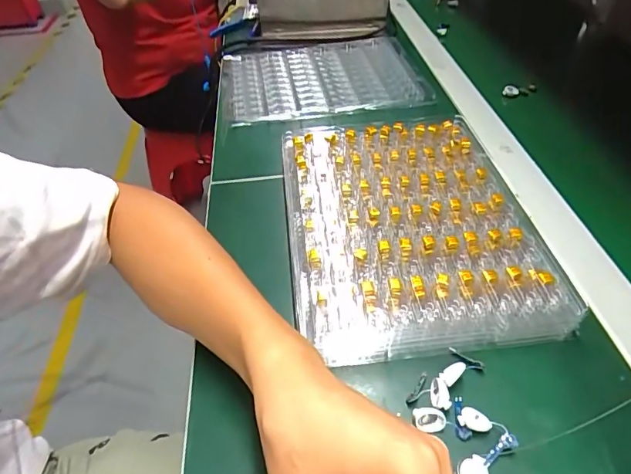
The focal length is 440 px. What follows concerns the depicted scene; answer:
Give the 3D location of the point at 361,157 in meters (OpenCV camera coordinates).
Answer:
(0.044, -0.077, 0.431)

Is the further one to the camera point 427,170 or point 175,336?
point 175,336

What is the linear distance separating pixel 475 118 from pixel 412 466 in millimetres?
471

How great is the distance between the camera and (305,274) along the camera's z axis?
1.117 feet

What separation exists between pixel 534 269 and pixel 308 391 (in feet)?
0.678

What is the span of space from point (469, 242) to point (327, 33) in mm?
500

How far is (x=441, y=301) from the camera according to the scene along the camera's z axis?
1.019ft

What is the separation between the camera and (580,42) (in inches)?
32.87

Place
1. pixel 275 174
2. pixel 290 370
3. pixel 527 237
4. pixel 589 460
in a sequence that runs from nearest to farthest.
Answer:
pixel 290 370 → pixel 589 460 → pixel 527 237 → pixel 275 174

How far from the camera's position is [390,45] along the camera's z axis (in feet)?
2.132

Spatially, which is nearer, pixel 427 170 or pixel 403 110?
pixel 427 170

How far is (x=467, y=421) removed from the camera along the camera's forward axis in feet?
0.893

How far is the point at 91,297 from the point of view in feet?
1.835

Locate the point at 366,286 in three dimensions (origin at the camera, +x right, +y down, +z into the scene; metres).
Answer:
(0.037, 0.036, 0.325)

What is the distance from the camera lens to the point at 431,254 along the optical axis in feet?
1.133

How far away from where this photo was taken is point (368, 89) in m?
0.588

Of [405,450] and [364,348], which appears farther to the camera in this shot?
[364,348]

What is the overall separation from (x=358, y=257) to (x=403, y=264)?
0.035 m

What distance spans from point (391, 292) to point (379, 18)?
529mm

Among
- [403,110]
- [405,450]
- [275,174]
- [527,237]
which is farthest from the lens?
[403,110]

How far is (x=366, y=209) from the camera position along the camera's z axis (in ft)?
1.256

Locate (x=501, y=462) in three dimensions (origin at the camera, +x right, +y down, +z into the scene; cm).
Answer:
(10.9, 13.1, 26.0)

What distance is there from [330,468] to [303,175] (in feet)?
0.921
